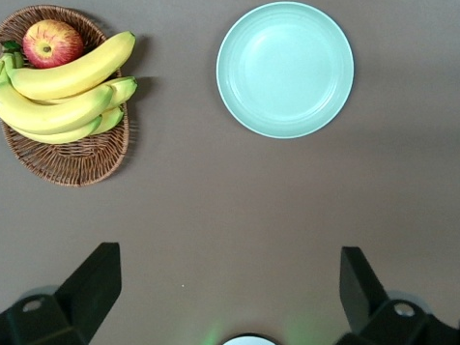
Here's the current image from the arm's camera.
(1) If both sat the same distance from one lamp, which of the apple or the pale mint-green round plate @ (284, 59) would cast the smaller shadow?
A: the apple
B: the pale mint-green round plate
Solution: A
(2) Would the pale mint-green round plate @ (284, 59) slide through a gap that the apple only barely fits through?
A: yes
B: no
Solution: B
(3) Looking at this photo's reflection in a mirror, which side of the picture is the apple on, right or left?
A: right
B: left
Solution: A
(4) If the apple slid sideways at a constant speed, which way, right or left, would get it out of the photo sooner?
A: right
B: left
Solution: B
